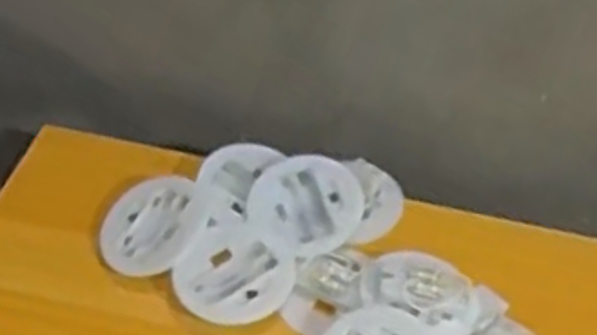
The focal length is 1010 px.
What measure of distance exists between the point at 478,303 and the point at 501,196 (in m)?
0.144

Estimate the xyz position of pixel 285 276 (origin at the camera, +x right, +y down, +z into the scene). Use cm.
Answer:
(-0.7, 6.1, 56.4)

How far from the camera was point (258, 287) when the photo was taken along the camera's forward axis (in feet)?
1.829

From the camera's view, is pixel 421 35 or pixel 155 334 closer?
pixel 155 334

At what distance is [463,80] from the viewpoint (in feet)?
2.079

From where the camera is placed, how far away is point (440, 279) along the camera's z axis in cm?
55.9

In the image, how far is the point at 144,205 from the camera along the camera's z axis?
0.600m

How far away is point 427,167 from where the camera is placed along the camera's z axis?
68.9 cm

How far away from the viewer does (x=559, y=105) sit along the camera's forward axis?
620 millimetres

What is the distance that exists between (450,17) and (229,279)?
8.09 inches

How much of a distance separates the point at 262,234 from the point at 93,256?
101 millimetres

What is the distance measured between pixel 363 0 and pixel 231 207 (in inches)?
5.90

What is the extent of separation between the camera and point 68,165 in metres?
0.647

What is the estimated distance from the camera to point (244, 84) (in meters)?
0.694

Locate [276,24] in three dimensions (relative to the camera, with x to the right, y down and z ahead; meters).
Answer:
(-0.014, -0.092, 0.649)

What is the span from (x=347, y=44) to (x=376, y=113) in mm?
56

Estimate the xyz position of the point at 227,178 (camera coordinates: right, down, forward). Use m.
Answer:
(-0.044, 0.007, 0.622)

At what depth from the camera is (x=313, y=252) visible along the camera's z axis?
0.572 metres

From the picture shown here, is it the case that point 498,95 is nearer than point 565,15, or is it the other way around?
point 565,15

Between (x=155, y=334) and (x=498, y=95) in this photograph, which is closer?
(x=155, y=334)

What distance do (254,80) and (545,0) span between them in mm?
207
